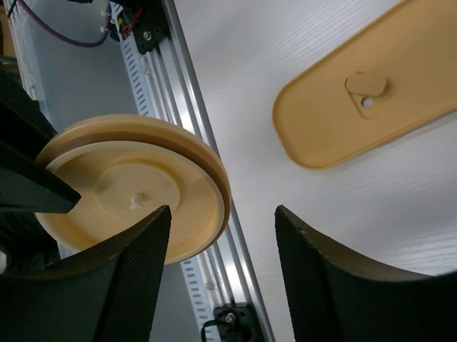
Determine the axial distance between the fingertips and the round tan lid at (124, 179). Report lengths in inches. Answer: 0.6 inches
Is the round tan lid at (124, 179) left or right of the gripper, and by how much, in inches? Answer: left 2.1 inches
